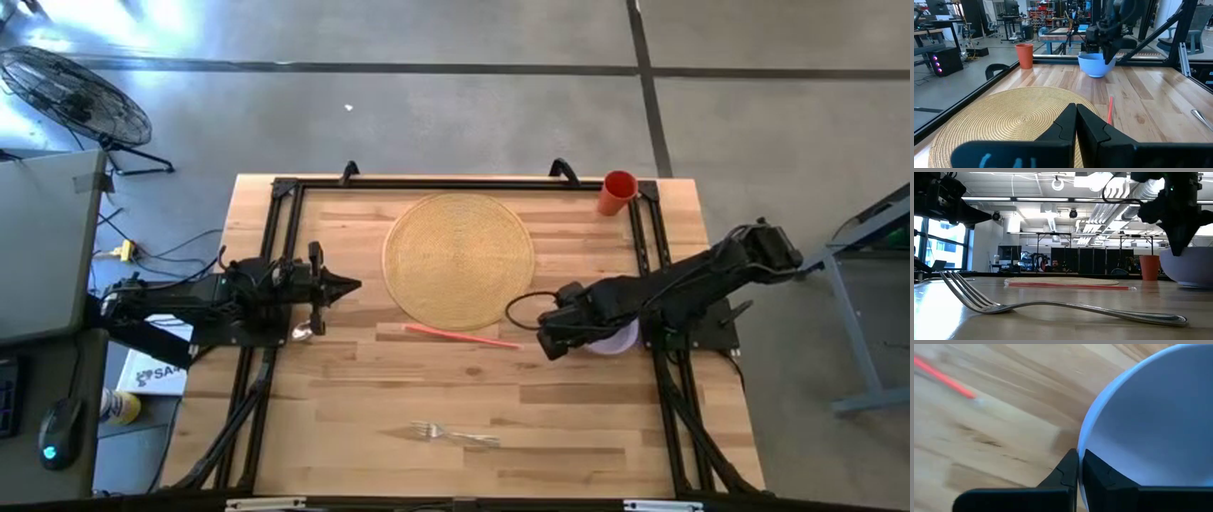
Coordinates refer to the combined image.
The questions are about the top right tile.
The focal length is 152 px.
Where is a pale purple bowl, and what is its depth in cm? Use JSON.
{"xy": [1094, 64], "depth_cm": 54.8}
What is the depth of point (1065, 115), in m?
0.084
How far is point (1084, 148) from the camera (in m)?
0.081
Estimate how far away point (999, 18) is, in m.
4.836
